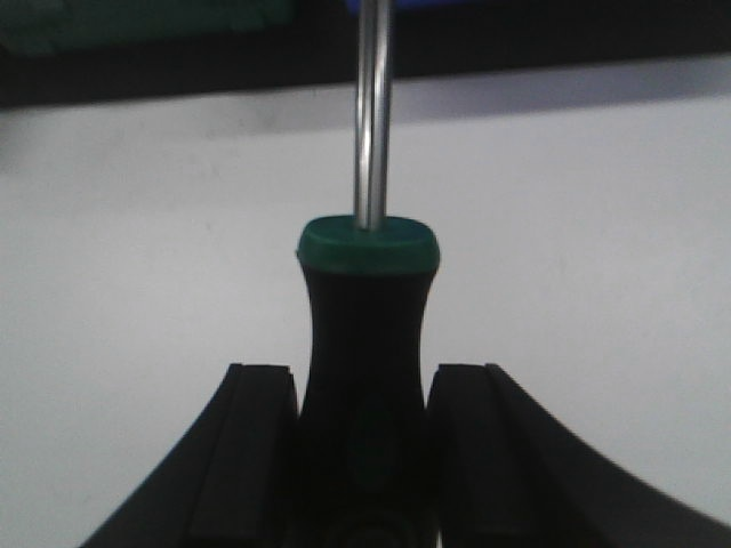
between pixel x=635, y=179 and pixel x=648, y=516 which is further from camera -> pixel x=635, y=179
between pixel x=684, y=106 and pixel x=480, y=498 which is further from camera -> pixel x=684, y=106
between pixel x=596, y=102 and pixel x=528, y=414 which is further from camera -> pixel x=596, y=102
